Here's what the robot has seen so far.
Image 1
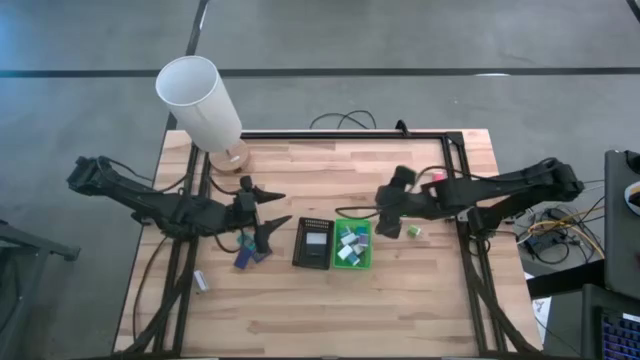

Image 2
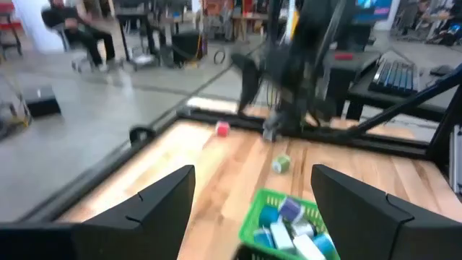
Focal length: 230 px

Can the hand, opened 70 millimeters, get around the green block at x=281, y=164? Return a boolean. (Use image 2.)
true
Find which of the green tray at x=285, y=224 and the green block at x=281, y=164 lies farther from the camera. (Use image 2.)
the green block
